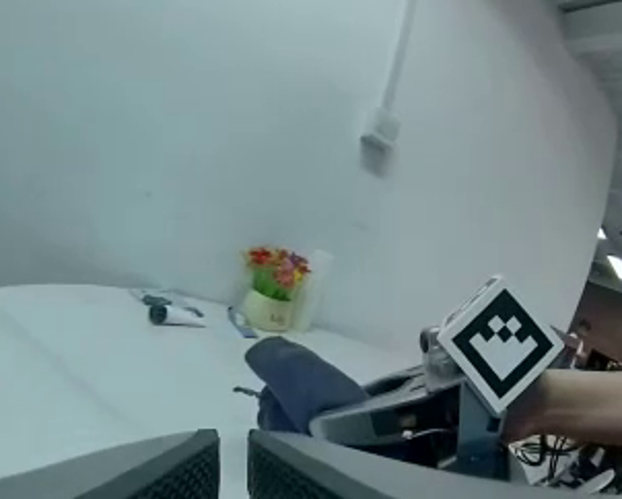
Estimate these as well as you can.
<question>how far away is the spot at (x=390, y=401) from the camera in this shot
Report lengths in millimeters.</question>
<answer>Around 222 millimeters</answer>
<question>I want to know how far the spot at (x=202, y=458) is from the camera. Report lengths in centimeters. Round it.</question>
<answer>Around 8 centimeters</answer>
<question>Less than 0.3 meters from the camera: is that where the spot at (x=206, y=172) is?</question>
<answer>No</answer>
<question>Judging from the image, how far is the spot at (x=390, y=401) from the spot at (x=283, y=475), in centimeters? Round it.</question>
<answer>Around 16 centimeters</answer>
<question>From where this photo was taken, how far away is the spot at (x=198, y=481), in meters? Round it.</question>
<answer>Around 0.08 meters</answer>
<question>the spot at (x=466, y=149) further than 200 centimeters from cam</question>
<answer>No</answer>
